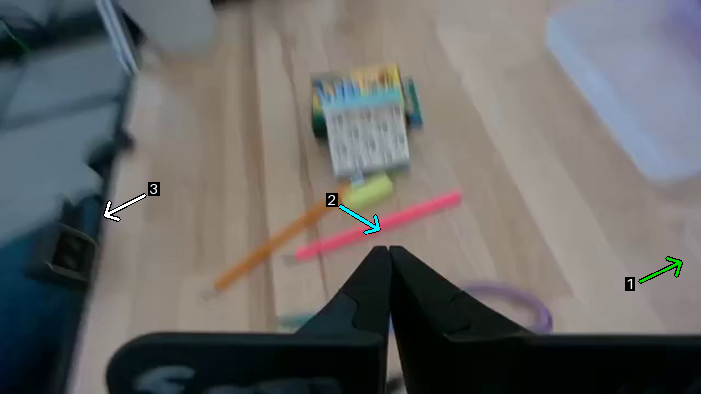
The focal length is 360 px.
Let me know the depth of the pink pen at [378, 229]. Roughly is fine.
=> About 32 cm from the camera.
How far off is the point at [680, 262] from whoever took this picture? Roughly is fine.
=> 27 cm, roughly.
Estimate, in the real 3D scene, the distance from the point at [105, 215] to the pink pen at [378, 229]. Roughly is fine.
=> It comes to 30 cm.
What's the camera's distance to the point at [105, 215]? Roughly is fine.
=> The point at [105, 215] sits about 39 cm away.
